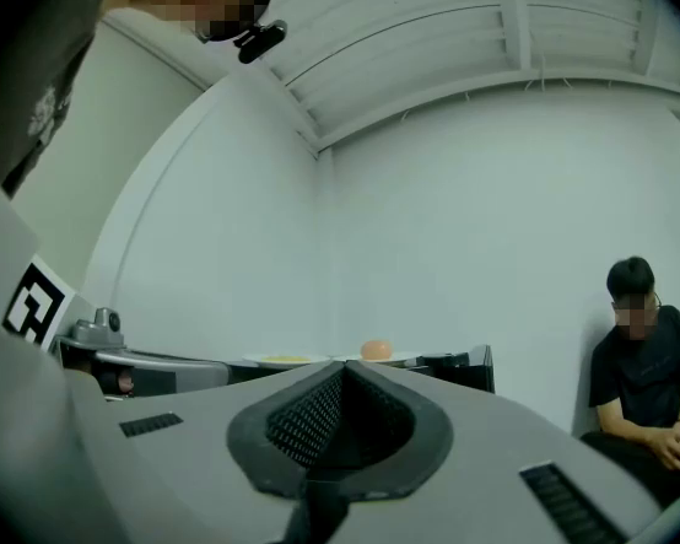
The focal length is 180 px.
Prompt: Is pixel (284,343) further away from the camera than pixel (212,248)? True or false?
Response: true

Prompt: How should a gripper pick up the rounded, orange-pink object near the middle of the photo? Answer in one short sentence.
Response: Close on it slowly and squeeze gently around its sides, as it may be fragile.

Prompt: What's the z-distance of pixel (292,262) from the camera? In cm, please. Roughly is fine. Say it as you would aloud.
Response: one hundred seven centimetres

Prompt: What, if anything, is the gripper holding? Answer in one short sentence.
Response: The gripper isn't holding anything.

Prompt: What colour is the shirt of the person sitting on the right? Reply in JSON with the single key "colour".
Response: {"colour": "black"}

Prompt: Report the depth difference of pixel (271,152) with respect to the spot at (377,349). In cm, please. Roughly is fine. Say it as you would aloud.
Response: seventy-eight centimetres

